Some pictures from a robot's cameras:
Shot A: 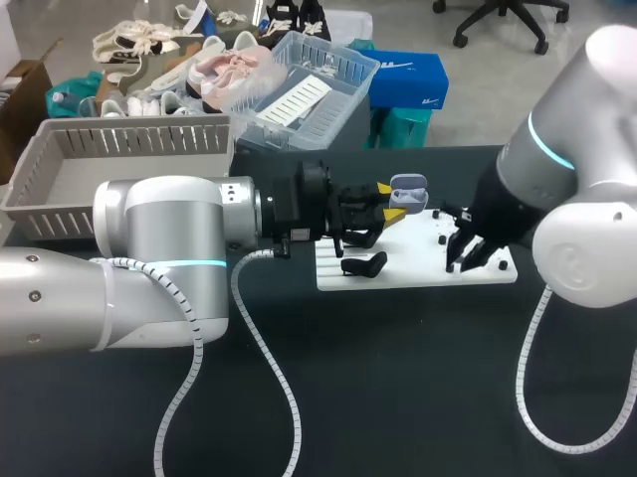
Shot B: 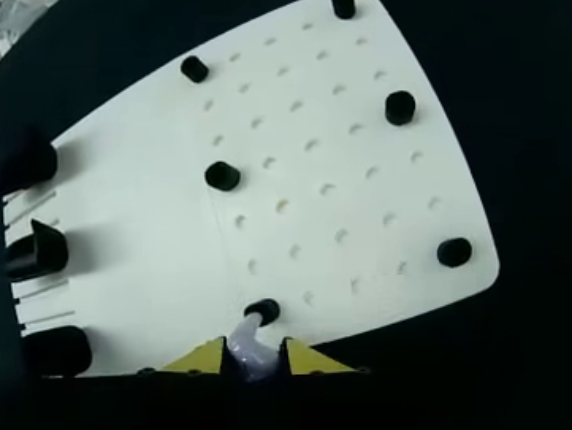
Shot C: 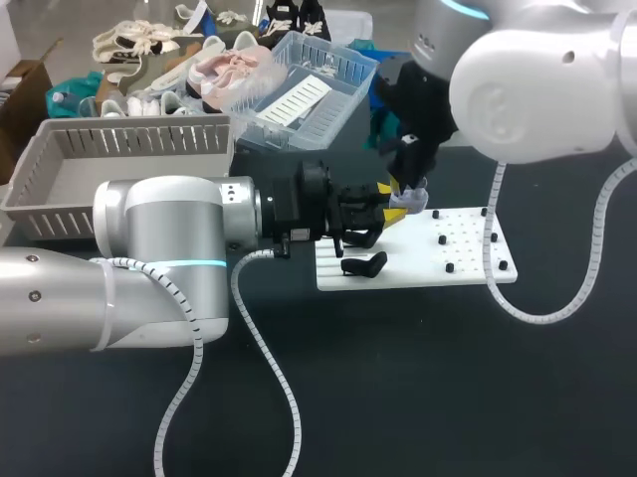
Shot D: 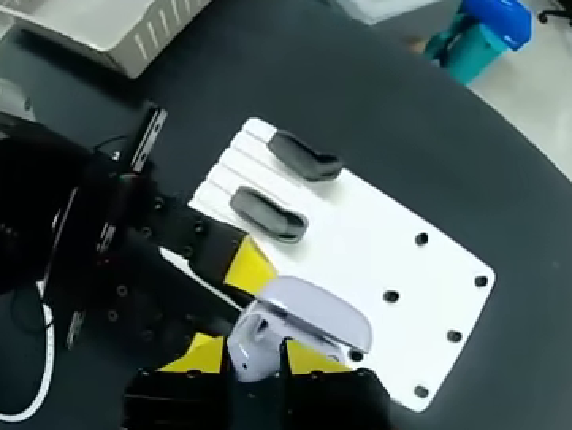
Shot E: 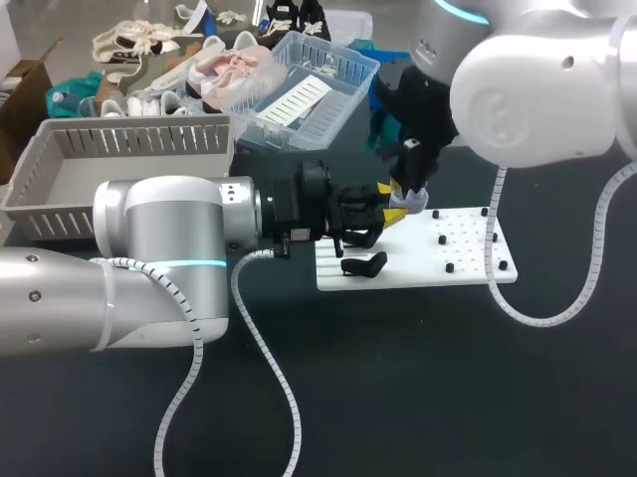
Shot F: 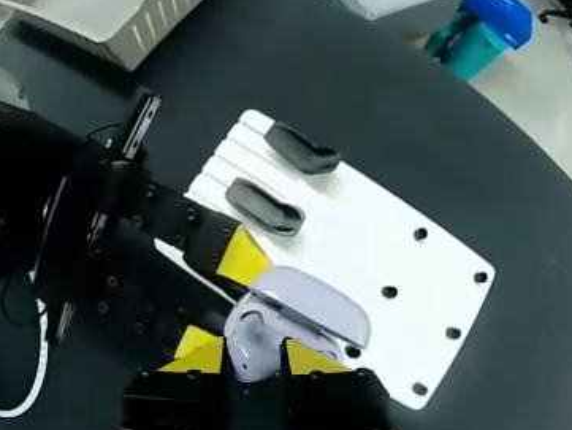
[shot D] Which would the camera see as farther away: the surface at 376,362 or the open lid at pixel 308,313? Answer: The surface at 376,362 is more distant.
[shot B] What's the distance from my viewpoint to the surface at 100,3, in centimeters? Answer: I'd say 20.6 cm.
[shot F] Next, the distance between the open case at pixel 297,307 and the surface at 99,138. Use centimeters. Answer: Roughly 30.7 cm in a straight line.
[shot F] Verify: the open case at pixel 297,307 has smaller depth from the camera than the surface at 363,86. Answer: Yes
